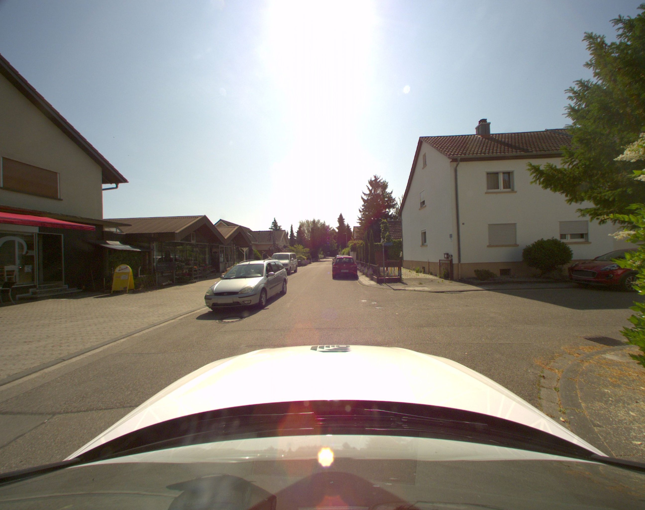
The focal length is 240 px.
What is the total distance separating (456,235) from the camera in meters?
12.9

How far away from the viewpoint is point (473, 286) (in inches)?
424

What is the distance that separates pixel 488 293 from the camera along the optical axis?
29.4 feet

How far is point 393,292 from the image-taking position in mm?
9835

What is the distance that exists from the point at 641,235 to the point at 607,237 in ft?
0.66

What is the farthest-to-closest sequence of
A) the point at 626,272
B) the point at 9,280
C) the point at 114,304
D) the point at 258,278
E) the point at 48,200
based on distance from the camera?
the point at 48,200 → the point at 9,280 → the point at 114,304 → the point at 258,278 → the point at 626,272

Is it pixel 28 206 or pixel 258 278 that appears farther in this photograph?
pixel 28 206

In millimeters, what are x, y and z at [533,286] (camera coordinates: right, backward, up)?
(8644, -10100, -1368)

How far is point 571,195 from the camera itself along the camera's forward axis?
3.45m

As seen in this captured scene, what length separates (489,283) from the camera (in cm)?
1103

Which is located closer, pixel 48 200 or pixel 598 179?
pixel 598 179

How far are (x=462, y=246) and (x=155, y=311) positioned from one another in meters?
13.9

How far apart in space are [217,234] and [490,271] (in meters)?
18.7

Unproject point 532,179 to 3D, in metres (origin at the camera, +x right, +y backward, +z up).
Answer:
(3.22, -3.78, 1.14)

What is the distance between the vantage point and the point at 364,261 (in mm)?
18163

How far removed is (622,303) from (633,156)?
1334 millimetres

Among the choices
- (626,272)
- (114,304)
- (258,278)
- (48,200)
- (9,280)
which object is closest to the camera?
(626,272)

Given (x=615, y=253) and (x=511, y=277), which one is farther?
(x=511, y=277)

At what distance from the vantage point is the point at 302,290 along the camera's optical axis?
431 inches

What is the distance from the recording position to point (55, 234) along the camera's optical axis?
11149mm

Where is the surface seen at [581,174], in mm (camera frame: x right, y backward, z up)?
(3403, -3221, 1044)

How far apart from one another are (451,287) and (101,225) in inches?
725

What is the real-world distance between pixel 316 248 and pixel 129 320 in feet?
186
